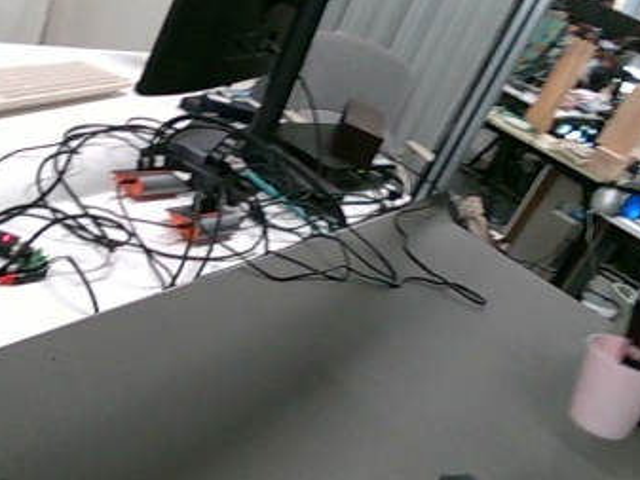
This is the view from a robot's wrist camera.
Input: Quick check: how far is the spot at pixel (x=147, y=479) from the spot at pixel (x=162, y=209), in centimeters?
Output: 48.6
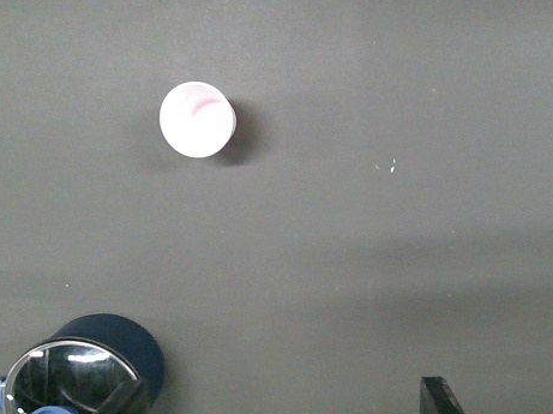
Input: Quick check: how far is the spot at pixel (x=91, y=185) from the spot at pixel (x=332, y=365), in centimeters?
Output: 39.1
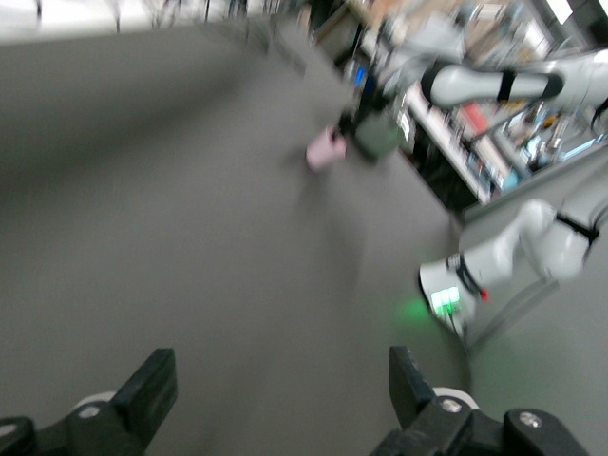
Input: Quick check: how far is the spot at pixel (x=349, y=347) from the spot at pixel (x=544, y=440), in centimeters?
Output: 65.2
